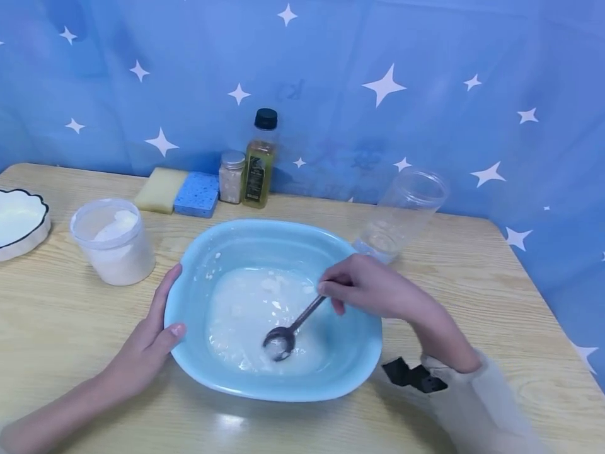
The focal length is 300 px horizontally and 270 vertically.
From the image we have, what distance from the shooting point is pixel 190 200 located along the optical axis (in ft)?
1.68

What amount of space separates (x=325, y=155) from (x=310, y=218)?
0.13 m

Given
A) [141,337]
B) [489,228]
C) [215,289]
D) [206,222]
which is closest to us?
[141,337]

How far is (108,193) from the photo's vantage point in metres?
0.52

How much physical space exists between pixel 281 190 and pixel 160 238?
253mm

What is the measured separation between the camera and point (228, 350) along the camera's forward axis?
37.0 cm

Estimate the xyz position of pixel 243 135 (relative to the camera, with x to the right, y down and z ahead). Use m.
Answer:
(-0.100, -0.172, 0.493)

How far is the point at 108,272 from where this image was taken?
379mm

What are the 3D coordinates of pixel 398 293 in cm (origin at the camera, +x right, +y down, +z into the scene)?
(9.1, 7.1, 29.7)

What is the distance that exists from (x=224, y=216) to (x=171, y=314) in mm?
260

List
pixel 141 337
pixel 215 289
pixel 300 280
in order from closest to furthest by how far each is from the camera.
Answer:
pixel 141 337
pixel 215 289
pixel 300 280

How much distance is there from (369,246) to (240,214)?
0.790 feet

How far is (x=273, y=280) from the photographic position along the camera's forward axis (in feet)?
1.49

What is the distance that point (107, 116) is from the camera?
48.3cm

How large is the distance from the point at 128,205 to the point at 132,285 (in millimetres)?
132

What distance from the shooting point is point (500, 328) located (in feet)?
1.62

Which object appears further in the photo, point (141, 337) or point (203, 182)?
point (203, 182)

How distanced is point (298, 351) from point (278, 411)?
7.5 centimetres

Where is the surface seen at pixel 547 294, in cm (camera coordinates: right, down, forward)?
(45.6, 14.0, 61.6)

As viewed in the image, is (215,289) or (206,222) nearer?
(215,289)

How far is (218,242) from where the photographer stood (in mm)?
401

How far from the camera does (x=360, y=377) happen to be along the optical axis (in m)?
0.31

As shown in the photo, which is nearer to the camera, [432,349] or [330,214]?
[432,349]
